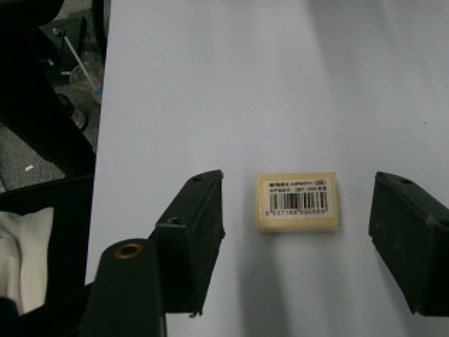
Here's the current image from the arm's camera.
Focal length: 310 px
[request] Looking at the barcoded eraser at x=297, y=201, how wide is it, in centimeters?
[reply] 2
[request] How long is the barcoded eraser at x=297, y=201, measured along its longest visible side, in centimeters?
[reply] 3
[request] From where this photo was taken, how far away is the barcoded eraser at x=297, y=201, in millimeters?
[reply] 123
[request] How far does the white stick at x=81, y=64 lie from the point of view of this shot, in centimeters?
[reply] 101
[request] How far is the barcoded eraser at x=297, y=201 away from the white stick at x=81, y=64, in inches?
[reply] 45
